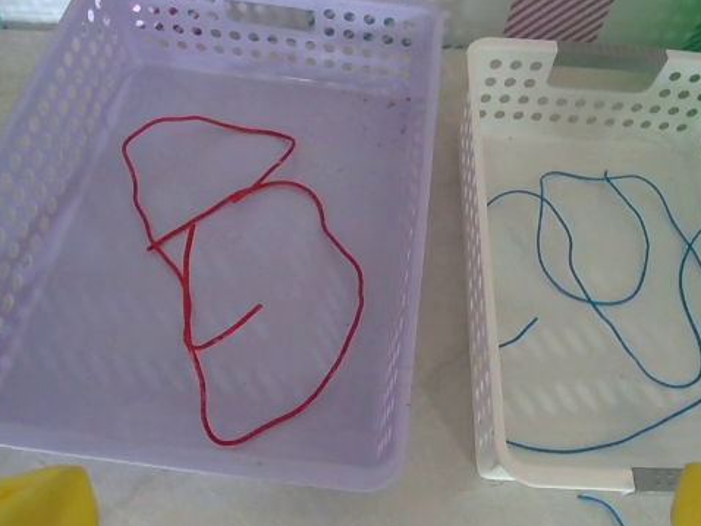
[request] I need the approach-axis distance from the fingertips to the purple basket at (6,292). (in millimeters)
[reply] approx. 241 mm
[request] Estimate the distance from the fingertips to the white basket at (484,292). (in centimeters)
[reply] approx. 22.2 cm
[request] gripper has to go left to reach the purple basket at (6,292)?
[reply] yes
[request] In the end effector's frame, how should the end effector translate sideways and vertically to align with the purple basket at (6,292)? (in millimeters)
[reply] 227 mm left and 87 mm down
